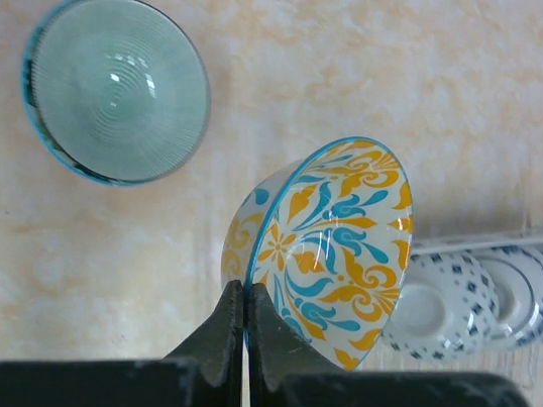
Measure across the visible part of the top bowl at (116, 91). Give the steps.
True size ~ 11.3 cm
Opposite edges: (24, 92), (208, 92)
Apparent size = 208 - 24 = 184 px
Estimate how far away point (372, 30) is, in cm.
40.8
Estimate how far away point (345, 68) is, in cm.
40.5
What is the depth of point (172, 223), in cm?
37.3
